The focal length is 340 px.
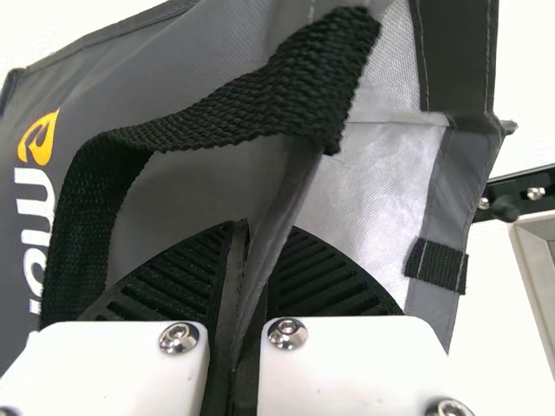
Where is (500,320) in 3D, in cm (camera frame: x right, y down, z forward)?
(33.7, 17.1, 51.0)

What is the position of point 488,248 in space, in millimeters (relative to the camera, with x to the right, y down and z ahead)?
(312, 60, 501)

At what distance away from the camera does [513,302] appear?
0.496 m

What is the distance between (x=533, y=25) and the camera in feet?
1.205

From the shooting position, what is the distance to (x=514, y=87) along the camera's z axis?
388 millimetres

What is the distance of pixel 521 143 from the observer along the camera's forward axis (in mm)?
399

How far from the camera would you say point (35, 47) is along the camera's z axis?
430mm

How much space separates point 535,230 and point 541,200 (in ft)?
0.606

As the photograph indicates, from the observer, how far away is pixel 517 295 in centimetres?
49.1

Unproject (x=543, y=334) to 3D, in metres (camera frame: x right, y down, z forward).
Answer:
(0.377, 0.181, 0.480)

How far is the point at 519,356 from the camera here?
50.4 cm

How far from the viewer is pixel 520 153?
1.302 feet

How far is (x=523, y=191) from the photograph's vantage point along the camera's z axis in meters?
0.319
